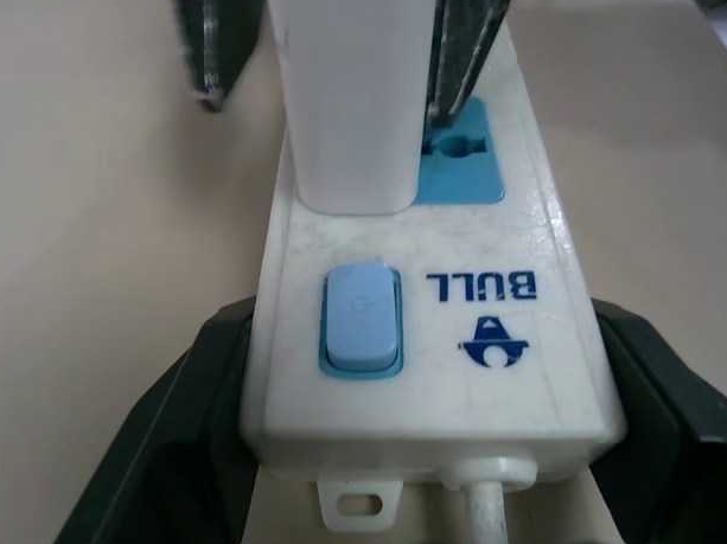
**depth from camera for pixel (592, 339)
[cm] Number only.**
7.3

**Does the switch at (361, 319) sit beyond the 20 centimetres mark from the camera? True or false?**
false

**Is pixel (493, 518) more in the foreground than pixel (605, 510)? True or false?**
true

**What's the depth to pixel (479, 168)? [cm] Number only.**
9.6

